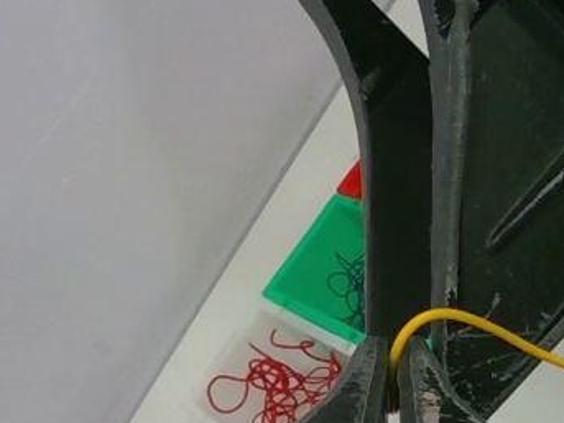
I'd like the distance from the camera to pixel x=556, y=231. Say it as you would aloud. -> fourteen centimetres
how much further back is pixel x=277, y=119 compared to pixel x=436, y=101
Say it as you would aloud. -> seventy-seven centimetres
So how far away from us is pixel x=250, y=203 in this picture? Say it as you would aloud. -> eighty-nine centimetres
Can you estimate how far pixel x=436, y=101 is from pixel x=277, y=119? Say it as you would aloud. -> seventy-eight centimetres
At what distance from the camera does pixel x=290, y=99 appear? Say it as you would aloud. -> ninety-two centimetres
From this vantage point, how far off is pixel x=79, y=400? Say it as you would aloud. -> seventy-seven centimetres
